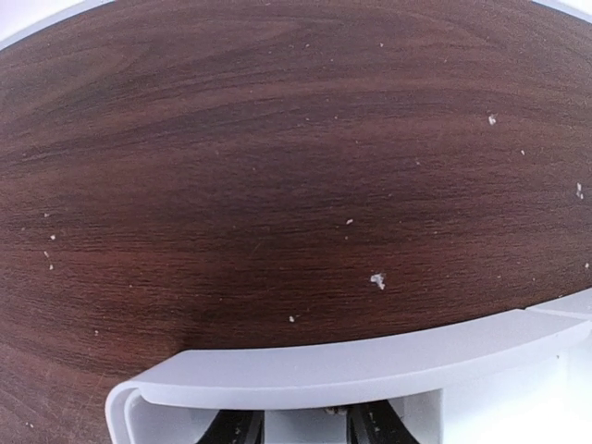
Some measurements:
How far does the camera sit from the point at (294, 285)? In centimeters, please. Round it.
11 centimeters
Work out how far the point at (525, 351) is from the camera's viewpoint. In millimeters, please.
60 millimeters
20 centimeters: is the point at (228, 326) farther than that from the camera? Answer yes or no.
no
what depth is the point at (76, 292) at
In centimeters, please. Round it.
11 centimeters
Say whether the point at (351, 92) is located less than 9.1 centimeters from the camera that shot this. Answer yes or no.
no
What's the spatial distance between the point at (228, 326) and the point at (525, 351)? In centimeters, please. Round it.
9 centimeters
